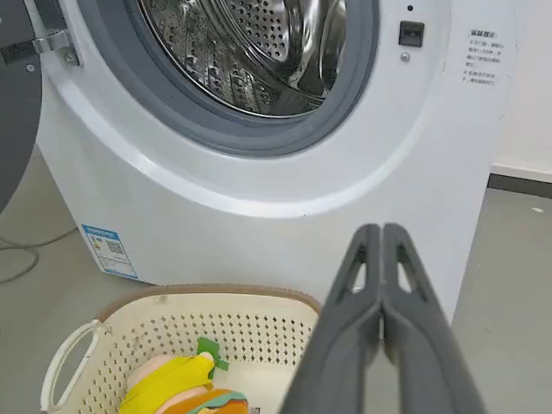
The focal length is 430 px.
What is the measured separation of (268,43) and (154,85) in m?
0.345

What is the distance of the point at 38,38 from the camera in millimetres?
538

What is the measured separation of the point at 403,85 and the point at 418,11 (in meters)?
0.070

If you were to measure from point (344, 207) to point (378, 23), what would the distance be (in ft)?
0.692

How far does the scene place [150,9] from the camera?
23.70 inches

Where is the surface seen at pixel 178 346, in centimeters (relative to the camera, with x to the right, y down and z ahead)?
(-13.8, 20.1, 65.9)

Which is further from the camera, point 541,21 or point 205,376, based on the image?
point 541,21

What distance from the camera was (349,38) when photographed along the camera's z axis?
0.408m

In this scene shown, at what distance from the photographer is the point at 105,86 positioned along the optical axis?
586 mm

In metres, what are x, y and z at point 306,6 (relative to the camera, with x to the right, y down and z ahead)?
(0.055, -0.364, 0.786)

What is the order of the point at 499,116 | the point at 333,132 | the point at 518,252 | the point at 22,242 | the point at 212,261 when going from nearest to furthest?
the point at 499,116 < the point at 333,132 < the point at 212,261 < the point at 518,252 < the point at 22,242

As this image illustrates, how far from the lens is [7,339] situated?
783mm

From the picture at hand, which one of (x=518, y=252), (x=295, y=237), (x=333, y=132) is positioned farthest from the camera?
(x=518, y=252)

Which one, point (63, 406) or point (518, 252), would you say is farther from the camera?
point (518, 252)

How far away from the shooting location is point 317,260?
0.586 metres

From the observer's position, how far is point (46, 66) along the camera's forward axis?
0.589 meters

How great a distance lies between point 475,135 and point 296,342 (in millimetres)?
380

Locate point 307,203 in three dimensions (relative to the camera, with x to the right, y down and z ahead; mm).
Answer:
(40, -4, 550)

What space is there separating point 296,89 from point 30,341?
0.635 m

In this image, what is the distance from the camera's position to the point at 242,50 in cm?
83.8

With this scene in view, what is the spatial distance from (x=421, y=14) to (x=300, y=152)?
210 mm

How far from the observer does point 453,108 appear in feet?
1.261

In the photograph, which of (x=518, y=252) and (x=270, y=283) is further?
(x=518, y=252)
